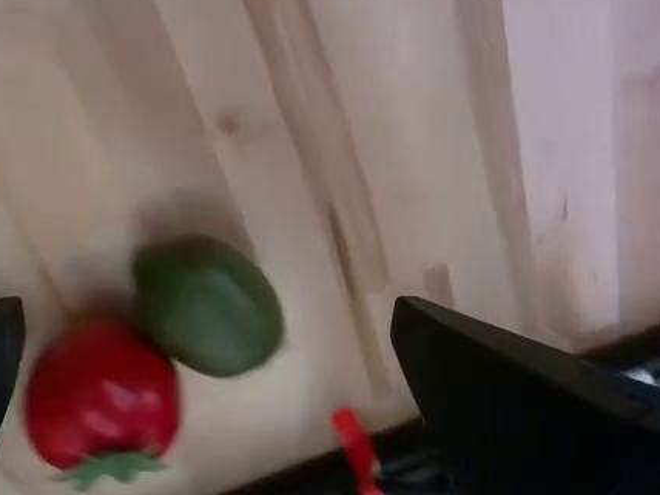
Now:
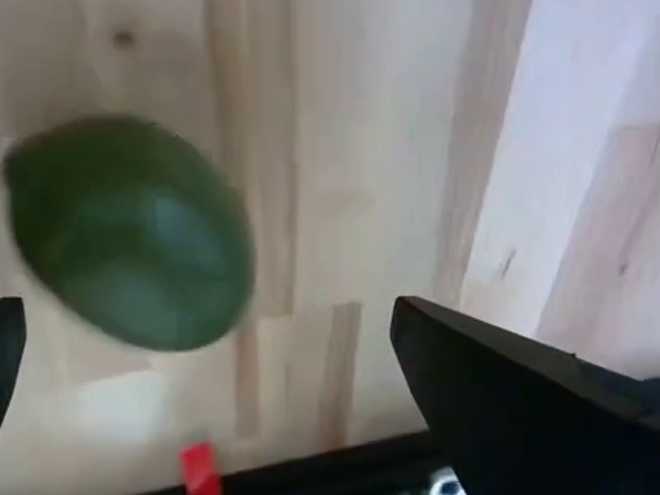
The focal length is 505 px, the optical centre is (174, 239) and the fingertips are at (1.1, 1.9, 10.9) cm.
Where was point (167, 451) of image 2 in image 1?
[320, 420]
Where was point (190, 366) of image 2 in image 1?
[322, 343]
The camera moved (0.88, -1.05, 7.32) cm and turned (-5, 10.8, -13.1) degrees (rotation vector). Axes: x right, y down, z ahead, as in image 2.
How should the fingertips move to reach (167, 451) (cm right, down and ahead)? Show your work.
Same point in image 1: (320, 420)
Lens distortion: small
Without the rotation = (320, 420) rotated by (5, -10.8, 13.1) degrees = (182, 384)
Parallax in y = 384 − 451 = -67 px
Pixels from centre = 384 − 239 = 145 px
Depth = (focal length × move down − pixels from centre × move ahead) / parallax = (505 × (-1.05) − 145 × 7.32) / (-67) = (-530.25 − 1061.4) / (-67) = -1591.65 / (-67) = 23.8 cm
Right of the camera = (x − centre x) × depth / focal length = (167 − 174) × 23.8 / 505 = -0.3 cm
Down from the camera = (y − centre y) × depth / focal length = (451 − 239) × 23.8 / 505 = 10.0 cm
Offset = (right, down, depth) − fingertips = (-0.3, 10.0, 23.8) − (1.1, 1.9, 10.9) = (-1.4, 8.1, 12.9) cm
Between the fingers? no
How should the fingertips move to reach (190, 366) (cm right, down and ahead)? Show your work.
Same point in image 1: (322, 343)
Lens distortion: small
Without the rotation = (322, 343) rotated by (5, -10.8, 13.1) degrees = (201, 314)
Parallax in y = 314 − 366 = -52 px
Pixels from centre = 314 − 239 = 75 px
Depth = (focal length × move down − pixels from centre × move ahead) / parallax = (505 × (-1.05) − 75 × 7.32) / (-52) = (-530.25 − 549) / (-52) = -1079.25 / (-52) = 20.8 cm
Right of the camera = (x − centre x) × depth / focal length = (190 − 174) × 20.8 / 505 = 0.7 cm
Down from the camera = (y − centre y) × depth / focal length = (366 − 239) × 20.8 / 505 = 5.2 cm
Offset = (right, down, depth) − fingertips = (0.7, 5.2, 20.8) − (1.1, 1.9, 10.9) = (-0.4, 3.3, 9.9) cm
Between the fingers? no
